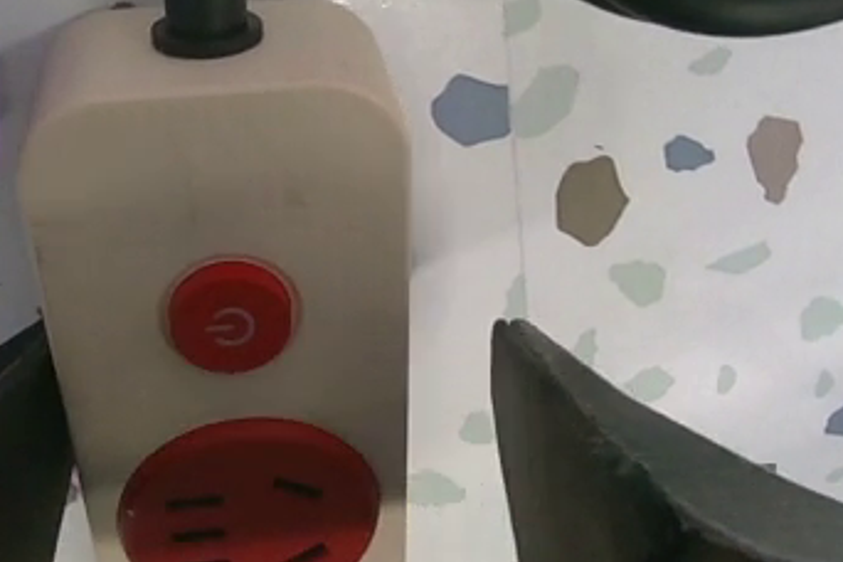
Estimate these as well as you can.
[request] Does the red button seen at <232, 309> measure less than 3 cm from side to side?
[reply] Yes
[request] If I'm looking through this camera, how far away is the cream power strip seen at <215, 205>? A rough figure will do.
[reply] Roughly 11 cm from the viewpoint.
